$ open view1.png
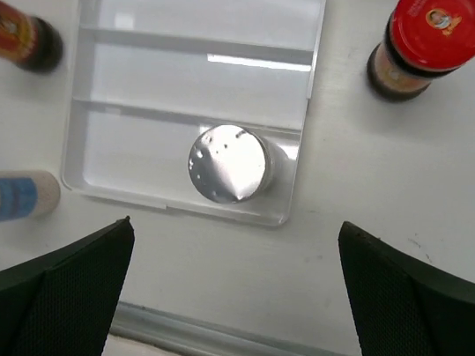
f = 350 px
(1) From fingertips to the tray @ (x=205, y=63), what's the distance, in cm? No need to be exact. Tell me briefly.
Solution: Straight-line range from the fingertips to the tray @ (x=205, y=63): 30 centimeters.
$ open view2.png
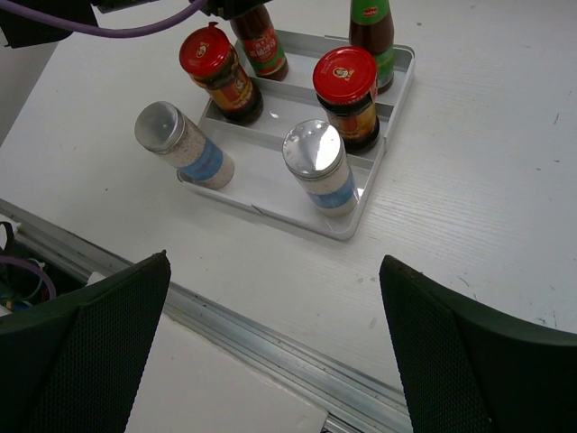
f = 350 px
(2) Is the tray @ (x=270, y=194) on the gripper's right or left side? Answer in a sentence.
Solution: To bring the tool in line with the tray @ (x=270, y=194), nudge it left.
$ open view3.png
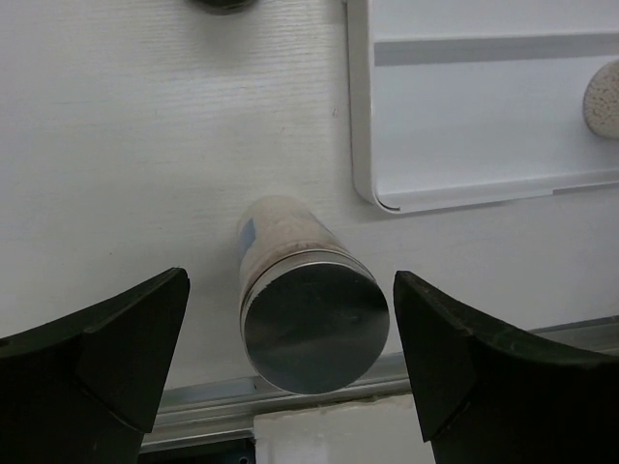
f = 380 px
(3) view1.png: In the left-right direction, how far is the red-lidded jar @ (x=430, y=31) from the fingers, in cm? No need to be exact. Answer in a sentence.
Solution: The sideways correction needed to align the end effector with the red-lidded jar @ (x=430, y=31) is 13 centimeters to the right.
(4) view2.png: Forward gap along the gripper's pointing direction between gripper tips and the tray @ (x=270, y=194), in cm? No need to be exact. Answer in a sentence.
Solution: Ignoring sideways offset, the tray @ (x=270, y=194) is ahead of the fingertips along the tool axis by 26 centimeters.
